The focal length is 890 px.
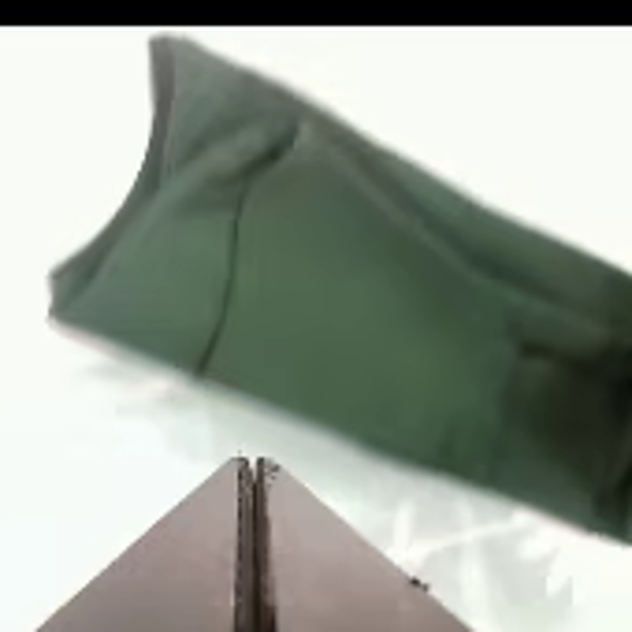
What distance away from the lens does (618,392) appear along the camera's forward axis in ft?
1.74

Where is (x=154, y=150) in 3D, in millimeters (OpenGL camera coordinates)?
(-83, 85, -456)

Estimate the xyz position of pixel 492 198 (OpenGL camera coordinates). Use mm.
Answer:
(104, 69, -538)

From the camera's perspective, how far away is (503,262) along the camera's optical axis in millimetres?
522

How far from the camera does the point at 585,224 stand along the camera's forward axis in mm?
568

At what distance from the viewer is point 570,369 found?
52.7 cm

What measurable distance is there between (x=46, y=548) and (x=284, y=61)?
28.6 cm

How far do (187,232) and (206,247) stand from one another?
0.01 metres

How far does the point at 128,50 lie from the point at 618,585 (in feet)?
1.36

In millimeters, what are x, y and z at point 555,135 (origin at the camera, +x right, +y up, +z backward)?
(148, 111, -567)

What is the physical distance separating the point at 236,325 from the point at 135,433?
0.07 m

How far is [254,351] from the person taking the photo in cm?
46.0

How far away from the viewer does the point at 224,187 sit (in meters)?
0.47

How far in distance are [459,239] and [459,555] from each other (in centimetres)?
17.8

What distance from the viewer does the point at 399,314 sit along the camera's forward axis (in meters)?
0.49

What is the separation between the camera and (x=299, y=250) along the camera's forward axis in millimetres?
472

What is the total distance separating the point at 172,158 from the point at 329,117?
0.308ft

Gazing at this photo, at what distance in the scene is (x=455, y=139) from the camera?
53.5 centimetres

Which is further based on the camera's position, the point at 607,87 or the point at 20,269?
the point at 607,87

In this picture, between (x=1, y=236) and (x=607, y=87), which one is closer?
(x=1, y=236)
